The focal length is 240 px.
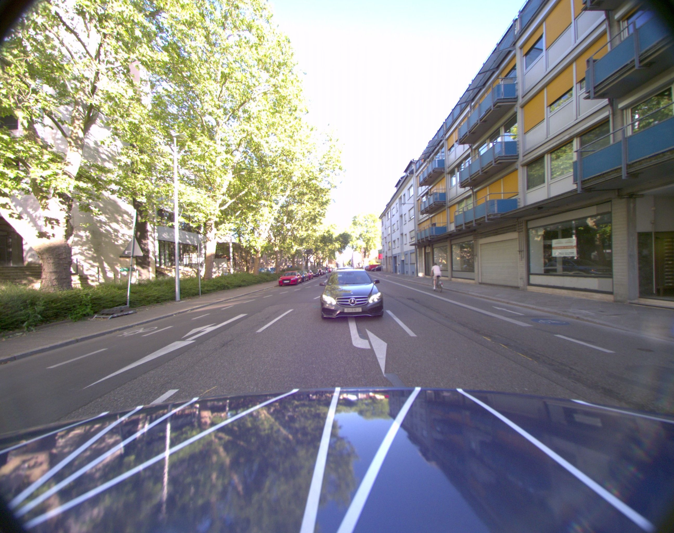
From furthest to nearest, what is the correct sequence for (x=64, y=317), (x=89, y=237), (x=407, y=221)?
1. (x=407, y=221)
2. (x=89, y=237)
3. (x=64, y=317)

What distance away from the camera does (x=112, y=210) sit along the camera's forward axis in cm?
1727

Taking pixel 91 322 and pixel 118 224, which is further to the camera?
pixel 118 224

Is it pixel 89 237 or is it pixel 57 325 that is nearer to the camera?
pixel 57 325

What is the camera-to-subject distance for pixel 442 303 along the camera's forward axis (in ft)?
33.3

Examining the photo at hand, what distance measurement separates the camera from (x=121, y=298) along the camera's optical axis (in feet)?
31.5

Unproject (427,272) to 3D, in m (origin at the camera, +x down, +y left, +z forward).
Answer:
(0.40, -9.49, 25.16)

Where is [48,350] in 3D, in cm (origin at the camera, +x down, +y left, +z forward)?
(191, 684, 558)

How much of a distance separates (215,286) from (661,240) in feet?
66.7

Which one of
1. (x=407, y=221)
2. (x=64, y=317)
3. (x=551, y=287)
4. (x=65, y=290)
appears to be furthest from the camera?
(x=407, y=221)

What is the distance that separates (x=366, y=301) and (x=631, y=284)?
26.7 ft

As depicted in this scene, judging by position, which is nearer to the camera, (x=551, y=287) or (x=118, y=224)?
(x=551, y=287)

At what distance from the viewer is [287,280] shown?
2245 centimetres

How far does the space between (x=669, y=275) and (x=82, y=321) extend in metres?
18.4

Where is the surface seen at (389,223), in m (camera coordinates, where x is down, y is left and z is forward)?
(-8.61, -9.71, 45.28)

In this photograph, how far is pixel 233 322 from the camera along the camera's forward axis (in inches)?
308

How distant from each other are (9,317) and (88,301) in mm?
1950

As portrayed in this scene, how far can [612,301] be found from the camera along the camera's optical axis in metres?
7.69

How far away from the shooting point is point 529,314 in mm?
7769

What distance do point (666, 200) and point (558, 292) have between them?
4024mm

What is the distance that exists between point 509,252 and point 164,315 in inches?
650

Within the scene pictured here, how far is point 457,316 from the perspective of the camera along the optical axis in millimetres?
7787

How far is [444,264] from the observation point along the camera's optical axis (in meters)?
23.2
